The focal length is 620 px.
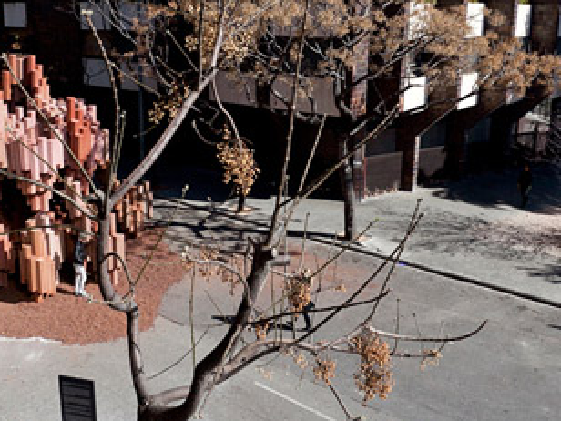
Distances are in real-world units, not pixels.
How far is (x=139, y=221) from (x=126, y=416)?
7.44 meters

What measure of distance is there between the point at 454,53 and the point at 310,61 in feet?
14.6

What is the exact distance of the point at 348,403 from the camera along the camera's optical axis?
32.5ft

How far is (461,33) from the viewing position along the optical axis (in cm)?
1533

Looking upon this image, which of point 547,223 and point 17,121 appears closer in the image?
point 17,121

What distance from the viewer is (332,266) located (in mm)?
14721

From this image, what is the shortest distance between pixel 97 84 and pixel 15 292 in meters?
14.1

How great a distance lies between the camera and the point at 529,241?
17.1m

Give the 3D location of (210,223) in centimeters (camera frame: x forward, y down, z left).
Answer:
(1761, 31, 201)

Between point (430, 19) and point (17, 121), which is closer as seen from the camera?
point (17, 121)

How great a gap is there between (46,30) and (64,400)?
73.1 ft

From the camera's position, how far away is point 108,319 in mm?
11983

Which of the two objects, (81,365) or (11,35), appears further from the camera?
(11,35)

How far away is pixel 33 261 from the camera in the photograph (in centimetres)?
1232

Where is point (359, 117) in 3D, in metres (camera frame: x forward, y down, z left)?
(16.63, -2.55, -2.13)

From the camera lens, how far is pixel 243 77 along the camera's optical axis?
15.5 meters

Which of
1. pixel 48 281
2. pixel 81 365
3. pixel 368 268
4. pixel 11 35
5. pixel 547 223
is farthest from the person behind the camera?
pixel 11 35

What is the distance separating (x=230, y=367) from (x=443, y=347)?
7402mm

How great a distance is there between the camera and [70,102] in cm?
1375

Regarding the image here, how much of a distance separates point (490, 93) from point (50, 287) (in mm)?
15527

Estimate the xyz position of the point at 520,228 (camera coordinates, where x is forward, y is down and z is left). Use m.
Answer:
(18.30, 0.45, -6.88)

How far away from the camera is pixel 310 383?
10300 millimetres

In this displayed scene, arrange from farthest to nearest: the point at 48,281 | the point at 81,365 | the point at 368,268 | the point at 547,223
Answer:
the point at 547,223 > the point at 368,268 > the point at 48,281 > the point at 81,365
